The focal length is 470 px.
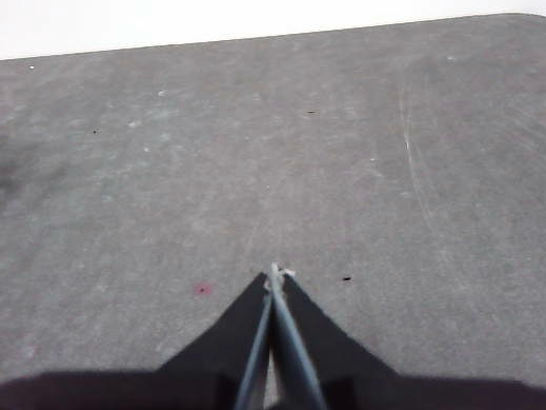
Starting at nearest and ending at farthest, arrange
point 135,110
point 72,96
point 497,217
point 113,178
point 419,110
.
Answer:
point 497,217 < point 113,178 < point 419,110 < point 135,110 < point 72,96

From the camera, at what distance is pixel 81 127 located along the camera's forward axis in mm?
505

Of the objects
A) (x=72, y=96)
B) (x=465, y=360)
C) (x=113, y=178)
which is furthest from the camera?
(x=72, y=96)

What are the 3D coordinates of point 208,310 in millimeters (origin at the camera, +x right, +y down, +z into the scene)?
(-38, 62, 284)

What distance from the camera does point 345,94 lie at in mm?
521

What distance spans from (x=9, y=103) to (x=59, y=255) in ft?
1.080

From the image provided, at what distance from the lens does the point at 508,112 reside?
45.1 centimetres

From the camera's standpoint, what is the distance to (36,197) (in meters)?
0.397

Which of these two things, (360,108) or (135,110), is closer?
(360,108)

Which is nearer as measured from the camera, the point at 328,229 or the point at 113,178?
the point at 328,229

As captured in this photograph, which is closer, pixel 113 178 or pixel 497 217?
pixel 497 217

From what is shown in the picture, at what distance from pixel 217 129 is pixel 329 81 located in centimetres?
16.1

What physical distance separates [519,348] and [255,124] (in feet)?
1.035

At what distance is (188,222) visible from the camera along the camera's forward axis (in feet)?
1.162

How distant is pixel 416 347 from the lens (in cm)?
25.1

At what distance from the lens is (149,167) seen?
425 millimetres

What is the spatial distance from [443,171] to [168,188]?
0.737ft

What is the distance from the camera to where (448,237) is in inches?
12.46

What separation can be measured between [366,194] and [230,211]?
0.105 meters

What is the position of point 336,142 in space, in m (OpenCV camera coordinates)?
(0.058, -0.057, 0.434)

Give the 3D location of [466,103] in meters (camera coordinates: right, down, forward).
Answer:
(0.195, -0.102, 0.474)

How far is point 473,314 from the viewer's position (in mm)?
265

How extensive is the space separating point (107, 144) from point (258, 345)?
0.412m
